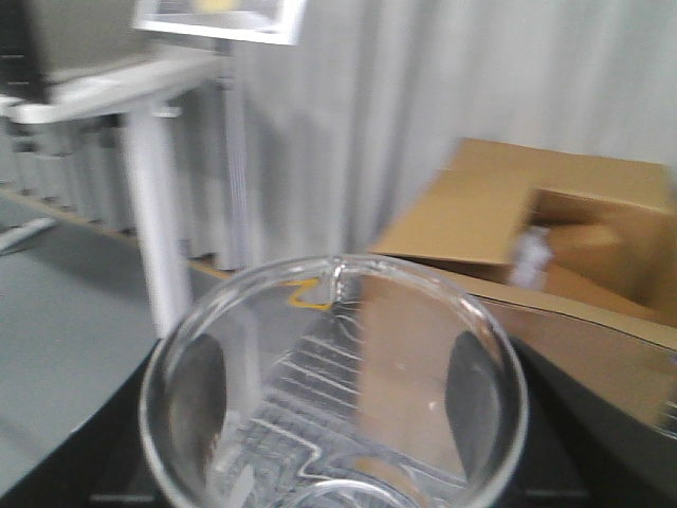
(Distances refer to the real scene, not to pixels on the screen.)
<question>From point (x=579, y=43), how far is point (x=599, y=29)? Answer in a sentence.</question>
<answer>It's about 4.7 cm.</answer>
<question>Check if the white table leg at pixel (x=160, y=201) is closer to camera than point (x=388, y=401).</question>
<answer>no</answer>
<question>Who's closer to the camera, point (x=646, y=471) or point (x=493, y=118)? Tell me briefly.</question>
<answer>point (x=646, y=471)</answer>
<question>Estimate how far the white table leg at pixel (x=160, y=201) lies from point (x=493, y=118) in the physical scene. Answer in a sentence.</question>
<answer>That's roughly 83.6 cm.</answer>
